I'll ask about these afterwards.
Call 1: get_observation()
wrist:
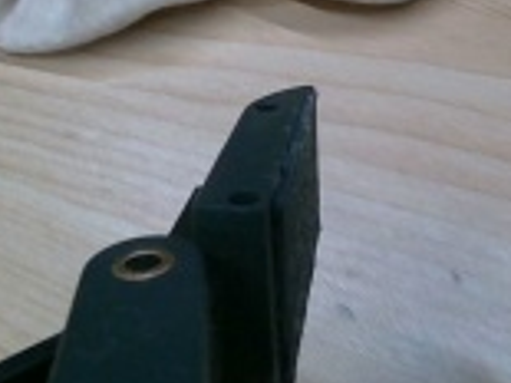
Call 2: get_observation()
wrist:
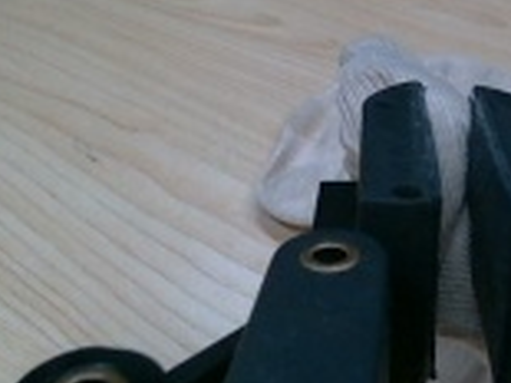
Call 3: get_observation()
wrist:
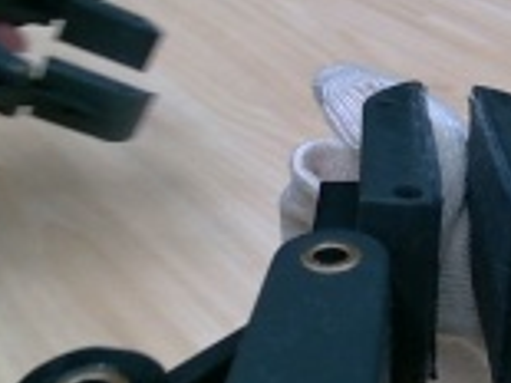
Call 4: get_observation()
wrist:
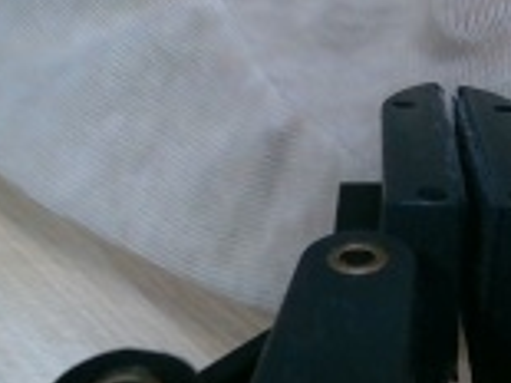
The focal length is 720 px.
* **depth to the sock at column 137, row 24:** 5.0 inches
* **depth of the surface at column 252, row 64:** 4.7 inches
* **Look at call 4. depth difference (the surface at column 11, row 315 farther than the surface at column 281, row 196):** 0.8 inches
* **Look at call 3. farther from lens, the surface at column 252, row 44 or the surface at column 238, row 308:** the surface at column 252, row 44
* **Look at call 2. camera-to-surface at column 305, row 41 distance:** 13.4 inches
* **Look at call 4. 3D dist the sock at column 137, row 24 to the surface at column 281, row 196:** 1.6 inches
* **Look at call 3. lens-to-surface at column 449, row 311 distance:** 3.7 inches
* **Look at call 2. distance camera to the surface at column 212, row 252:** 10.3 inches
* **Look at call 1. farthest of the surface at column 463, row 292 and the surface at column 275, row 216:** the surface at column 463, row 292
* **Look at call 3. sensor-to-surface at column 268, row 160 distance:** 14.9 inches
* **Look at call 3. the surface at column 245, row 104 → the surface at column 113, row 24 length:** 4.6 inches
